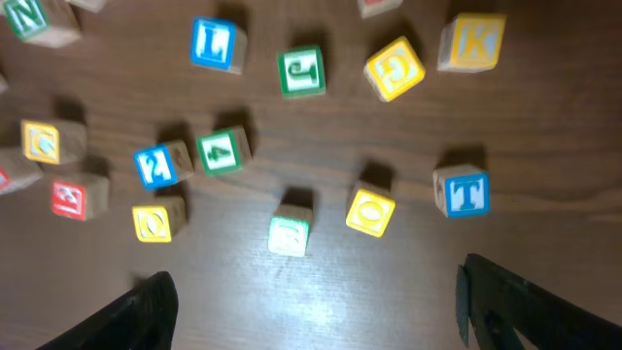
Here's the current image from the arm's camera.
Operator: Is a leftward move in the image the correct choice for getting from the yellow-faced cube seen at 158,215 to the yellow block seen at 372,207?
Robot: no
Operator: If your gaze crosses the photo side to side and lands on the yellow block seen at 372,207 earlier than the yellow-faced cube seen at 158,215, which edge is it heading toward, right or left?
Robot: left
